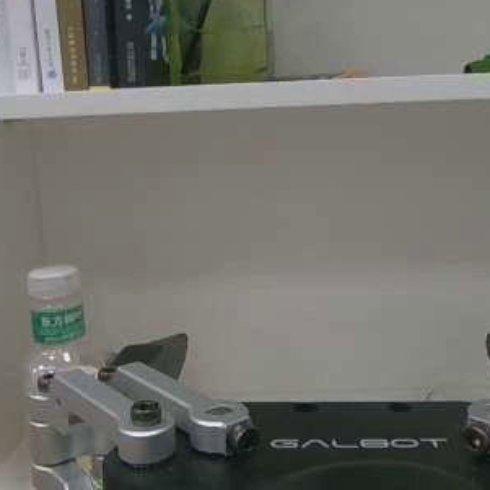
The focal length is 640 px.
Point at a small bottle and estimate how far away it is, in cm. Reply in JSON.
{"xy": [54, 287], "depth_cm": 51.2}
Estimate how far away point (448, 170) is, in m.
0.705
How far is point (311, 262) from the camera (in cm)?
72.4
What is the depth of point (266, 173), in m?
0.710
